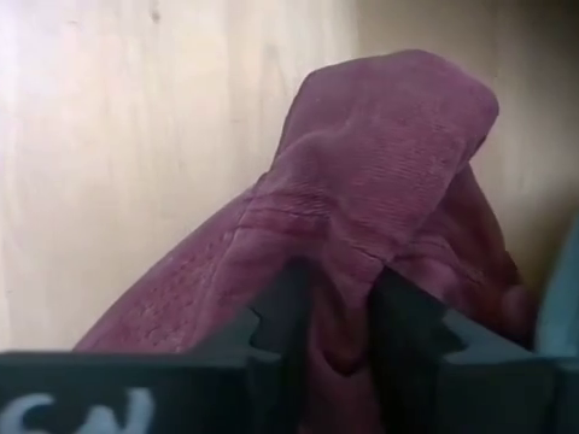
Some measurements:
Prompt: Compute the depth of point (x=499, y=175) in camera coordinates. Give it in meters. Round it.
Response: 0.14 meters from the camera.

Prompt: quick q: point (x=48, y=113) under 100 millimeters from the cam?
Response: No

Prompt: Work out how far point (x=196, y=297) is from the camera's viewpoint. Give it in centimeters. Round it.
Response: The camera is 12 centimeters from point (x=196, y=297).

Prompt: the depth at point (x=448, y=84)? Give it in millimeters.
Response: I'd say 102 millimeters.

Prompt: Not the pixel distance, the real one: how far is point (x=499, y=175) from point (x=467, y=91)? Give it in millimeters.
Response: Roughly 51 millimeters.

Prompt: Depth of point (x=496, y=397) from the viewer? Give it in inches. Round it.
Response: Around 2 inches.

